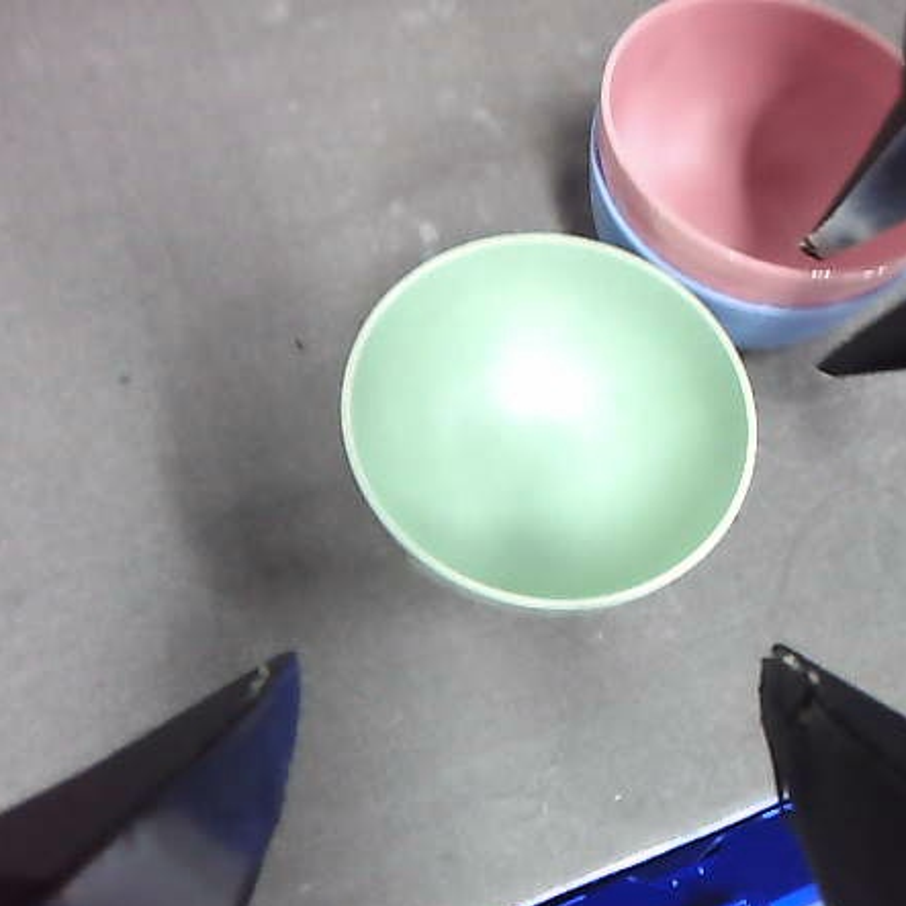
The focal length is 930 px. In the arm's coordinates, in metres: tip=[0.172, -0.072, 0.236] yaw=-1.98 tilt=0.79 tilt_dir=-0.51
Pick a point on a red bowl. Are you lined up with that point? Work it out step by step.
Red bowl: at (735, 125)
Going straight down, the gripper lands at: (472, 824)
Gap right in the image ≈ 0.114 m
Gap up in the image ≈ 0.306 m
Image right, in the arm's axes = (cos(yaw), sin(yaw)) = (cos(-1.98), sin(-1.98)) = (-0.398, -0.917)
Image up, in the arm's axes = (-sin(yaw), cos(yaw)) = (0.917, -0.398)
Move = gap right × image right + gap up × image up = 0.114 × (-0.398, -0.917) + 0.306 × (0.917, -0.398) = (0.235, -0.226) m
Target = tip + move = (0.172, -0.072) + (0.235, -0.226) = (0.407, -0.298) m
Distance to move = √(0.235² + (-0.226)²) = 0.326 m
Lined up (within 0.02 m)? 0.326 ≥ 0.02, so no
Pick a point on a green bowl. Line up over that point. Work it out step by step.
Green bowl: at (551, 418)
Going straight down, the gripper lands at: (472, 824)
Gap right in the image ≈ 0.029 m
Gap up in the image ≈ 0.163 m
Image right, in the arm's axes = (cos(yaw), sin(yaw)) = (cos(-1.98), sin(-1.98)) = (-0.398, -0.917)
Image up, in the arm's axes = (-sin(yaw), cos(yaw)) = (0.917, -0.398)
Move = gap right × image right + gap up × image up = 0.029 × (-0.398, -0.917) + 0.163 × (0.917, -0.398) = (0.138, -0.091) m
Target = tip + move = (0.172, -0.072) + (0.138, -0.091) = (0.310, -0.163) m
Distance to move = √(0.138² + (-0.091)²) = 0.165 m
Lined up before moving (within 0.02 m)? 0.165 ≥ 0.02, so no
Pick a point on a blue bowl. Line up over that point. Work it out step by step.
Blue bowl: at (743, 313)
Going straight down, the gripper lands at: (472, 824)
Gap right in the image ≈ 0.099 m
Gap up in the image ≈ 0.182 m
Image right, in the arm's axes = (cos(yaw), sin(yaw)) = (cos(-1.98), sin(-1.98)) = (-0.398, -0.917)
Image up, in the arm's axes = (-sin(yaw), cos(yaw)) = (0.917, -0.398)
Move = gap right × image right + gap up × image up = 0.099 × (-0.398, -0.917) + 0.182 × (0.917, -0.398) = (0.127, -0.163) m
Target = tip + move = (0.172, -0.072) + (0.127, -0.163) = (0.299, -0.235) m
Distance to move = √(0.127² + (-0.163)²) = 0.207 m
Lined up before moving (within 0.02 m)? 0.207 ≥ 0.02, so no
